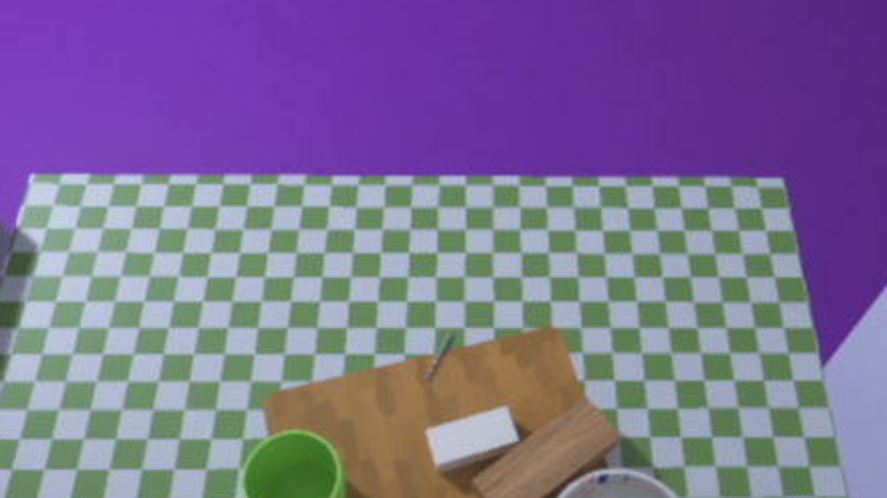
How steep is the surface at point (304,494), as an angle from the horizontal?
0°
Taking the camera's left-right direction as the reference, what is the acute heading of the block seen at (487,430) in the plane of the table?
16°
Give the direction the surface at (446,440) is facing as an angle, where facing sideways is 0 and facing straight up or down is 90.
90°
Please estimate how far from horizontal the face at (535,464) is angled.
0°
